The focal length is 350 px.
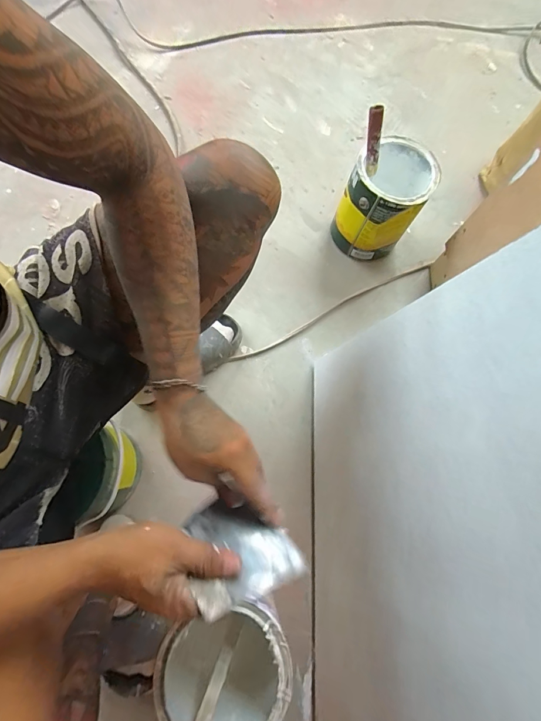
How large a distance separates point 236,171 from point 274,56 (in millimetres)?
986

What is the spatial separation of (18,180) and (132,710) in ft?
3.792

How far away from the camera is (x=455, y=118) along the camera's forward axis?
109.6cm

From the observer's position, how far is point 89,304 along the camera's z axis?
371 mm

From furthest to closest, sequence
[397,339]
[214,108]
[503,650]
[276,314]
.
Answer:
[214,108] > [276,314] > [397,339] > [503,650]

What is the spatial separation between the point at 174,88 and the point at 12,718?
1352 mm

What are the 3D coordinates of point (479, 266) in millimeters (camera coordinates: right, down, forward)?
(222, -101, 387)

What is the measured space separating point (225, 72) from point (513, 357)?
115.7 cm

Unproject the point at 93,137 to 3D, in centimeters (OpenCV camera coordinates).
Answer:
(-12.4, -15.6, 23.6)

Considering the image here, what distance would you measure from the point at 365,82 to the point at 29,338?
1.192 metres

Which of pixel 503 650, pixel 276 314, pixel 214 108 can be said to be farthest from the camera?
pixel 214 108

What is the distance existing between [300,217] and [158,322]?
2.204ft

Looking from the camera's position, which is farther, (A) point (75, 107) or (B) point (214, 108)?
(B) point (214, 108)

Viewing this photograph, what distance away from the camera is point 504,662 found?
32.8 cm

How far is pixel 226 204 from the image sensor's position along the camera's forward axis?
37.0 cm

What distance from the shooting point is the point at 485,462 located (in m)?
0.354

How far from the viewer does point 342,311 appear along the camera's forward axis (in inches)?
32.52

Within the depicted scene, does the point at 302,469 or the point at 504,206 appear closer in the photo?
the point at 504,206

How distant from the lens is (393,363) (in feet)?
1.662

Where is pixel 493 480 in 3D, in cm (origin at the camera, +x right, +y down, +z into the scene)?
(20.7, 11.2, 34.4)

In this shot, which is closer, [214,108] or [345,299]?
[345,299]

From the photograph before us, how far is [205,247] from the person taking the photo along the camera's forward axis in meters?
0.379

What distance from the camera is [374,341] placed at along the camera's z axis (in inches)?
21.79
